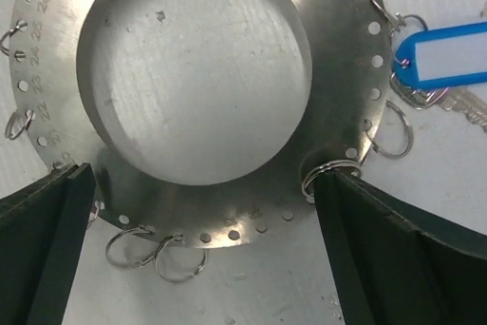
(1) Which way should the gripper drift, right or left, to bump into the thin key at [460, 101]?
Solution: right
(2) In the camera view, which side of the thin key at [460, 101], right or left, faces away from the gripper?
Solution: right
